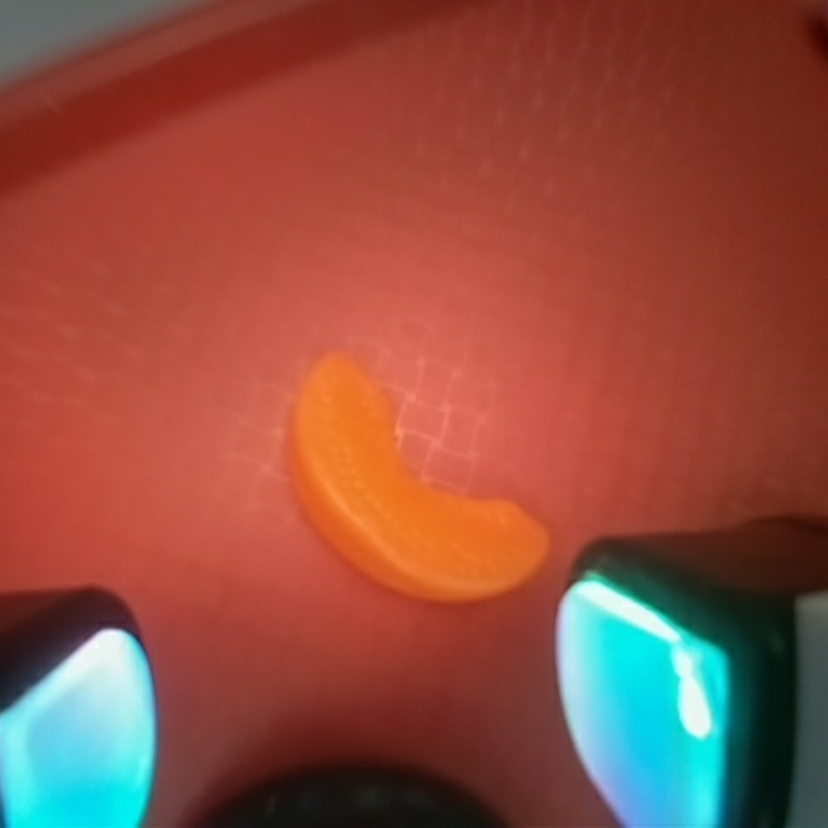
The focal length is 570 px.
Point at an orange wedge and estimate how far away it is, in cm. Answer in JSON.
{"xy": [397, 492], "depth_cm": 10.8}
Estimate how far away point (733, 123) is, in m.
0.144
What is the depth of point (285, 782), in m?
0.108
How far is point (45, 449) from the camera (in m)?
0.120
